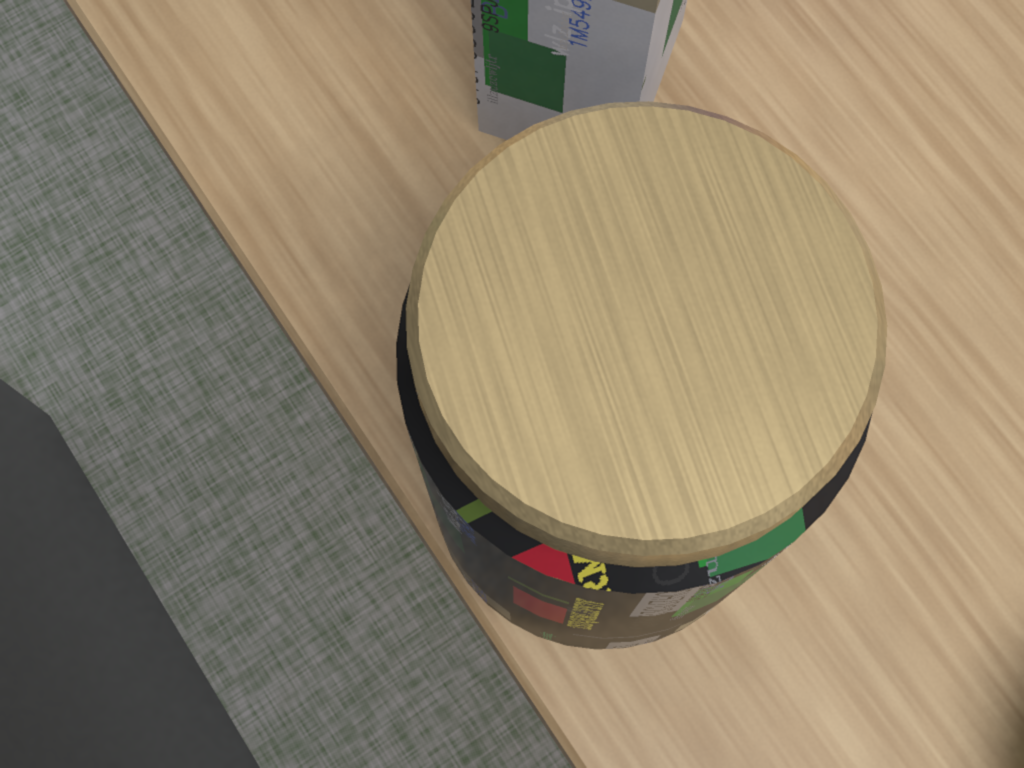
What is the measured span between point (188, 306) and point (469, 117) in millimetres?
862

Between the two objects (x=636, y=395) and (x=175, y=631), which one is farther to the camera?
(x=175, y=631)

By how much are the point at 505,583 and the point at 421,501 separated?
0.080 meters

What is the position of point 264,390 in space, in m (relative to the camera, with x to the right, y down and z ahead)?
(-0.218, 0.006, 1.142)

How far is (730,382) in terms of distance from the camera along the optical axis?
0.195m

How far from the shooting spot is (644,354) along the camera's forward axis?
0.644 ft

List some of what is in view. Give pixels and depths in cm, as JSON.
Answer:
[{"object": "jar", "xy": [635, 366], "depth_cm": 19.6}]

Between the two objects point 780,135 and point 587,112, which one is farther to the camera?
point 780,135

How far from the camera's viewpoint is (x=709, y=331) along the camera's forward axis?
19.7 centimetres

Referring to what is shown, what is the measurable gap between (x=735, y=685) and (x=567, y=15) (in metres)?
0.159

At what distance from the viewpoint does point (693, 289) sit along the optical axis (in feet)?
0.654

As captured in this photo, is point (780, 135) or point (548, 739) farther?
point (548, 739)

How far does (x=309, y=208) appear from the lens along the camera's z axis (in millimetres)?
342

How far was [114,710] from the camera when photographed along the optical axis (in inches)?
29.16

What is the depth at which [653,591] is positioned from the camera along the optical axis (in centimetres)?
20.6

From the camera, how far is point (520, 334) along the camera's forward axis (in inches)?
7.77

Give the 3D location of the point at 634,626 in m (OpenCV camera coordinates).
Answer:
(0.024, 0.048, 0.256)

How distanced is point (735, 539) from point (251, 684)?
0.942 metres
